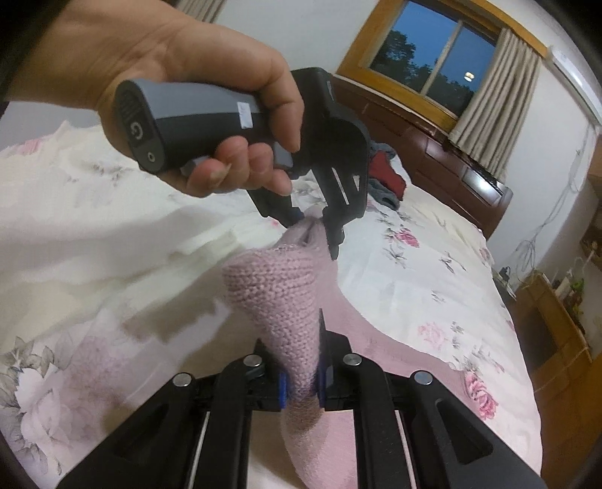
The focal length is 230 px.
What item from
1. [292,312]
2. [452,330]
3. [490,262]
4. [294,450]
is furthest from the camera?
[490,262]

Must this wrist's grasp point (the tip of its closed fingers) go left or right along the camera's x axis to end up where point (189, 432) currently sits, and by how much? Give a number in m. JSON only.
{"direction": "left", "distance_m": 0.036}

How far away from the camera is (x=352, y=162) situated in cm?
18.1

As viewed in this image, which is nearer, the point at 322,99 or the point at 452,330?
the point at 322,99

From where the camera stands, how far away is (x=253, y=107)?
0.335 feet

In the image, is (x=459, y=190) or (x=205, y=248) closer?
(x=205, y=248)

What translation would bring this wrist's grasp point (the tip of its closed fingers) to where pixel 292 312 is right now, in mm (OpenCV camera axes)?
(-4, -16, -47)

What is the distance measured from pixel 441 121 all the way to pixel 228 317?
1.890 meters

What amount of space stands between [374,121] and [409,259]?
1.290 m

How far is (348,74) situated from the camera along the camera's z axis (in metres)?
1.410

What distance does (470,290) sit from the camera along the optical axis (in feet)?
2.043

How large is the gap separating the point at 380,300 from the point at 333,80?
5.799ft

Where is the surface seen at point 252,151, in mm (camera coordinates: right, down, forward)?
(-26, -56, 112)

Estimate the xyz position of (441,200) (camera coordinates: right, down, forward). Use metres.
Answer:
(1.004, -0.396, 1.396)

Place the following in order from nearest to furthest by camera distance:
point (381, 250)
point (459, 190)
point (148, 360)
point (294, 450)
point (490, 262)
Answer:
point (294, 450) → point (148, 360) → point (381, 250) → point (490, 262) → point (459, 190)

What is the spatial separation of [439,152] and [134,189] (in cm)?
174.4

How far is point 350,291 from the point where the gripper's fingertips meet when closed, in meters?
0.280

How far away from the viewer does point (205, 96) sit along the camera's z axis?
7.7 cm

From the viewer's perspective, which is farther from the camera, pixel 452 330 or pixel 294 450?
pixel 452 330

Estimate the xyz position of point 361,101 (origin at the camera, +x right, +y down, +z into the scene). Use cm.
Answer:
(44.6, -114.6, 139.5)

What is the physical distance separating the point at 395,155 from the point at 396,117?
35.1cm

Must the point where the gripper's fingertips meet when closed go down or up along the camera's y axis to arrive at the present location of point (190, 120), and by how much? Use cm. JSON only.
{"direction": "up", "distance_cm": 9.3}

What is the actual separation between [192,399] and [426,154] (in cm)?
176.6

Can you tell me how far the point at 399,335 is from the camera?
0.343 m

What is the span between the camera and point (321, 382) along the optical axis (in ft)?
0.246

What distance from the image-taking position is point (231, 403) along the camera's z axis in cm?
5.6

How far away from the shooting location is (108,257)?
209mm
